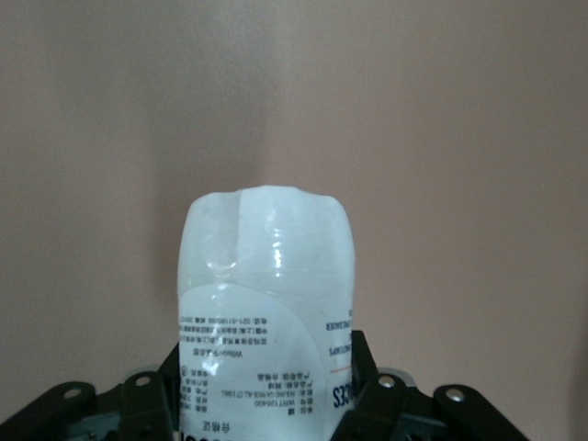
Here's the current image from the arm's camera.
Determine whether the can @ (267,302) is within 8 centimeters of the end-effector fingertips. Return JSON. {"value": true}
